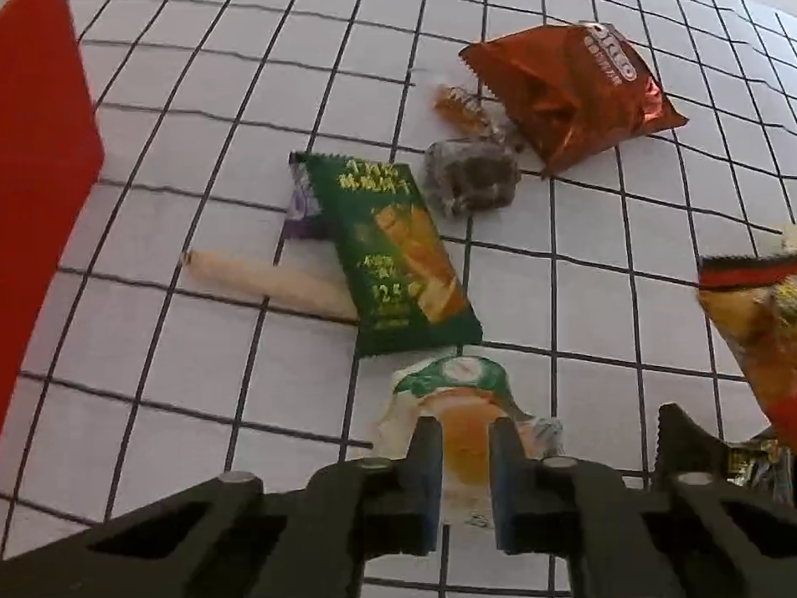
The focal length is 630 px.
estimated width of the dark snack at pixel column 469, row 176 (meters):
0.039
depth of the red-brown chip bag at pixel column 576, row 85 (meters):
0.282
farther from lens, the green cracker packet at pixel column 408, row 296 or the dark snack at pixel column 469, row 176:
dark snack
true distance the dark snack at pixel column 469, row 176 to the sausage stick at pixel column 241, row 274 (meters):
0.100
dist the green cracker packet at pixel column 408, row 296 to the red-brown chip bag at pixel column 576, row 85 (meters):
0.135
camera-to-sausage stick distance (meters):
0.230
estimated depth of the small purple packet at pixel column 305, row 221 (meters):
0.247
